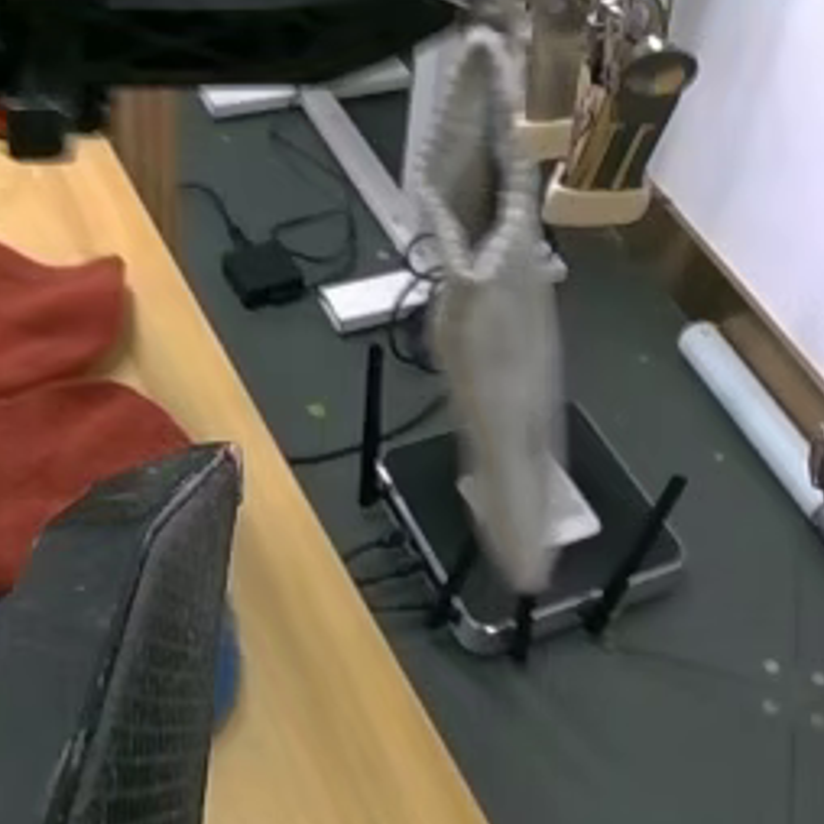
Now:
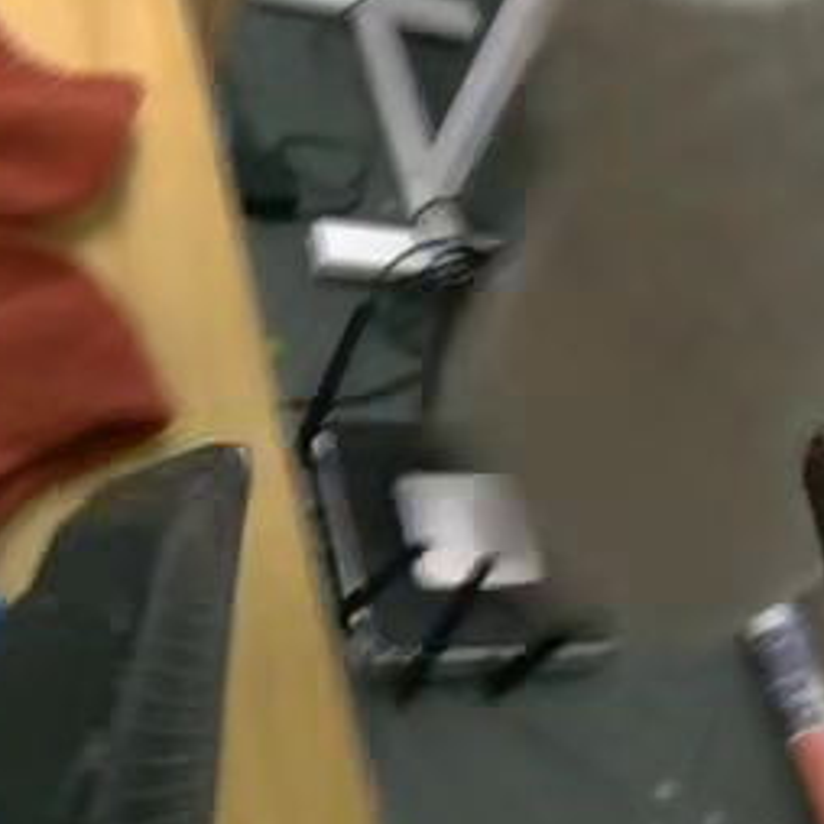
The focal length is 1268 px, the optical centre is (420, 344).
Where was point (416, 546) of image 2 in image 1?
[479, 533]
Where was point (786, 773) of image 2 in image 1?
out of view
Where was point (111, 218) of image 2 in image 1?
[130, 350]
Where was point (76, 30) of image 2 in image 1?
[67, 234]
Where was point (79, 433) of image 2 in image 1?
hidden
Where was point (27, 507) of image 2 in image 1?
hidden
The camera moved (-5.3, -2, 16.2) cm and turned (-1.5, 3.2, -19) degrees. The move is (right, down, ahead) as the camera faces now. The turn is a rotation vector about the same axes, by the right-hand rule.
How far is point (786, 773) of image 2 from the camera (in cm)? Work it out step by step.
Match in image 1: out of view, so can't triangulate
Depth by eye ~ 108.7 cm
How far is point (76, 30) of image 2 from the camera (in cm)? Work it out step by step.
Match in image 1: (67, 234)
Lens distortion: small
Corrected for the turn = (67, 234) rotated by (1.5, -3.2, 19) degrees = (51, 76)
Disparity in y = 76 - 30 = 46 px
Pixels from centre = 76 - 344 = -268 px
Depth = (focal length * move down - pixels from centre * move ahead) / disparity = (1268 * (-2) - (-268) * 16.2) / 46 = (-2536 - (-4341.6)) / 46 = 1805.6 / 46 = 39.3 cm
